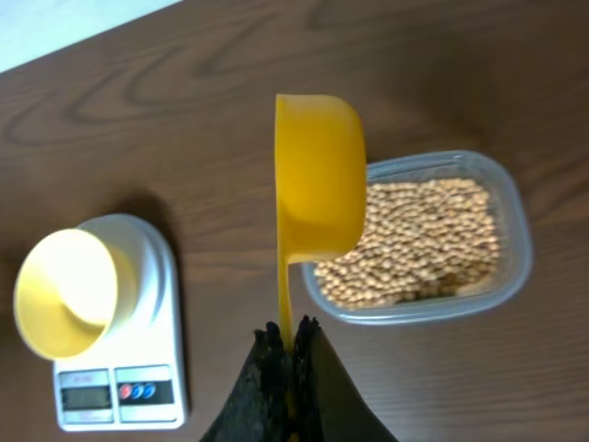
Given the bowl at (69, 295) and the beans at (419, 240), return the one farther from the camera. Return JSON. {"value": "bowl"}
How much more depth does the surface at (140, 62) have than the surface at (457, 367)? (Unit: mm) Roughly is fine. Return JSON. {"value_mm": 149}
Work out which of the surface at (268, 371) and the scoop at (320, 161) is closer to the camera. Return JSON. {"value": "surface at (268, 371)"}
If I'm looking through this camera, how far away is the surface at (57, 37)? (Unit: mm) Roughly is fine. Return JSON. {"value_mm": 508}
